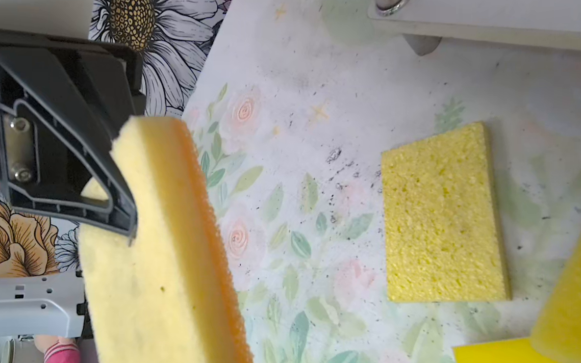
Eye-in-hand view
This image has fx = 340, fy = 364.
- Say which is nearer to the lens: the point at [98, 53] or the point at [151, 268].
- the point at [151, 268]
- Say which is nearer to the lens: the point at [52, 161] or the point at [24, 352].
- the point at [52, 161]
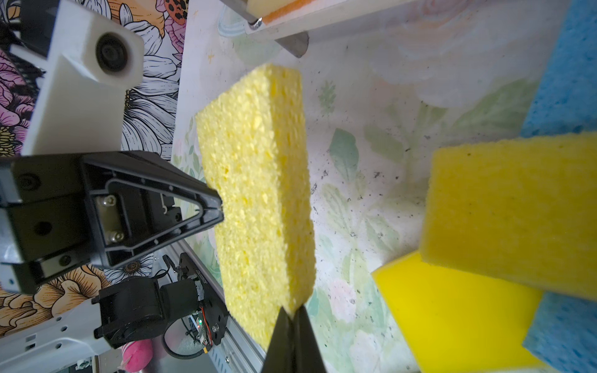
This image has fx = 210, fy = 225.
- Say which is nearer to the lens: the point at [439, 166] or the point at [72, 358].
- the point at [439, 166]
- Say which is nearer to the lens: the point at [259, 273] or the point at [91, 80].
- the point at [259, 273]
